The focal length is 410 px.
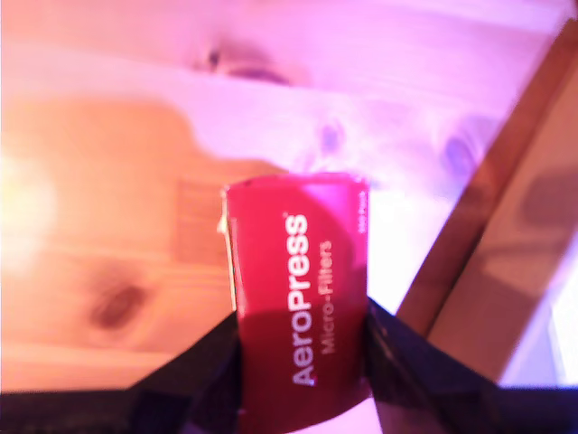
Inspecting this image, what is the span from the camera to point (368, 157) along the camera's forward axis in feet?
0.668

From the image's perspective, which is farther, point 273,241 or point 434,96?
point 434,96

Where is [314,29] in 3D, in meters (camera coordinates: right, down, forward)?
(0.011, -0.093, 0.199)

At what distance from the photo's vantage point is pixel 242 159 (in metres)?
0.200

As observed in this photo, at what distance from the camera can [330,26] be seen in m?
0.199

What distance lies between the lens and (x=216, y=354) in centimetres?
9.1

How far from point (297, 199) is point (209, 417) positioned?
4.9cm

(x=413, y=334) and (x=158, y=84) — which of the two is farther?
(x=158, y=84)

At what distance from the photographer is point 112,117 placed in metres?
0.196

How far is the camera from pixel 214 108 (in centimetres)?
19.8

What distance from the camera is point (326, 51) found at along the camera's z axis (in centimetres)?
20.0

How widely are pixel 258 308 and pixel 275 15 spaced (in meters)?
0.156

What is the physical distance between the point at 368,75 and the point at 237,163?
7.8 centimetres

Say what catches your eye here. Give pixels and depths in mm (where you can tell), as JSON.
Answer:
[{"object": "cardboard box", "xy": [506, 262]}, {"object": "carton", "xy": [298, 289], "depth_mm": 95}]

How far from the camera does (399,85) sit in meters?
0.203

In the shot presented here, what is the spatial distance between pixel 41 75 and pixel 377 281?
191 mm

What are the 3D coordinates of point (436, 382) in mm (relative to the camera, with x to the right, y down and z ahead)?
(28, 31, 78)
